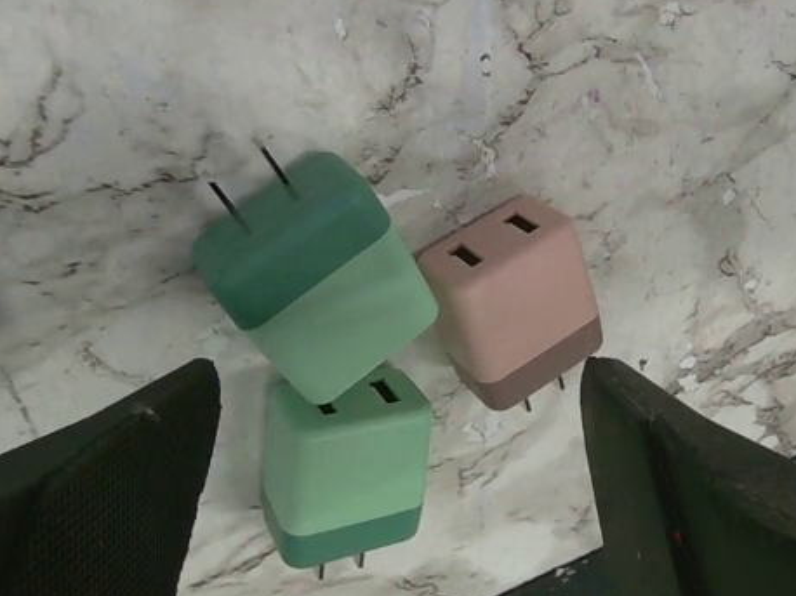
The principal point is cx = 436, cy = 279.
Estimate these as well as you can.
Tell me the x, y and z of the green plug adapter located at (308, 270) as seen from the camera, in meters, with x right, y down, z forward.
(-0.027, -0.002, 0.162)
